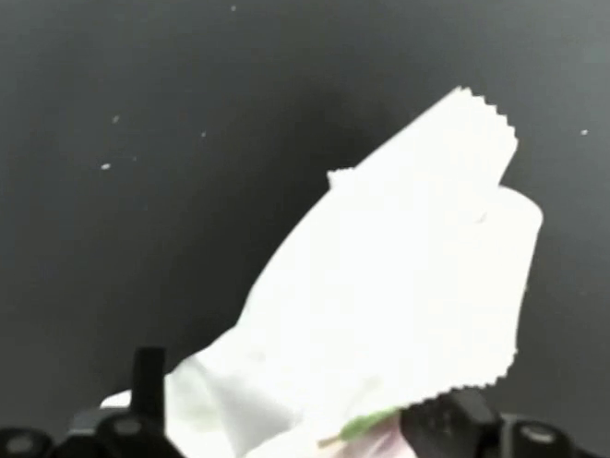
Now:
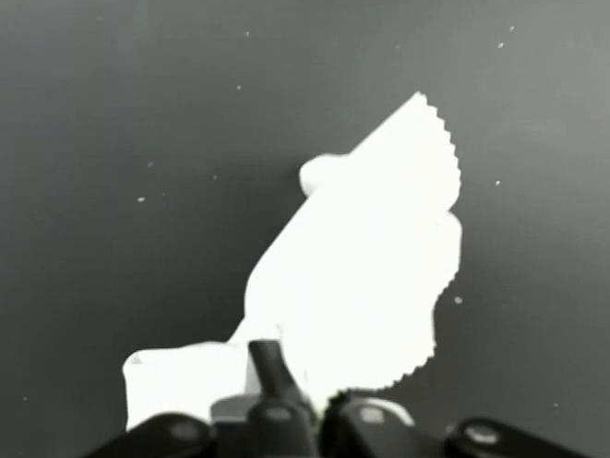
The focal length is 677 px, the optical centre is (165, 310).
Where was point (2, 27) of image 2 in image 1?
out of view
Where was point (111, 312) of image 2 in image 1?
[74, 313]
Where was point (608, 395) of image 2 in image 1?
out of view
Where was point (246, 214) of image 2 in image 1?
[247, 184]
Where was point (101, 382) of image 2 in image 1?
[67, 399]
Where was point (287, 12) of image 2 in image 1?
out of view
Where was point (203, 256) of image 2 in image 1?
[191, 239]
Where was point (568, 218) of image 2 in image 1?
out of view
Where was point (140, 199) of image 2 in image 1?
[105, 167]
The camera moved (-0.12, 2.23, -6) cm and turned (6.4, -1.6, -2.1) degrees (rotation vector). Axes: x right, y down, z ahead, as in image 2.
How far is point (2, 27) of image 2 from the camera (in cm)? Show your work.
Match in image 1: out of view, so can't triangulate
Depth by eye ~ 24.4 cm
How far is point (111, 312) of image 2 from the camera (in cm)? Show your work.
Match in image 1: (74, 313)
Lens distortion: small
Without the rotation = (74, 313) rotated by (-6.4, 1.6, 2.1) degrees = (91, 386)
Parallax in y = 386 - 312 = 74 px
Pixels from centre = 386 - 310 = 76 px
Depth = (focal length * move down - pixels from centre * move ahead) / parallax = (677 * 2.23 - 76 * (-6)) / 74 = (1509.71 - (-456)) / 74 = 1965.71 / 74 = 26.6 cm
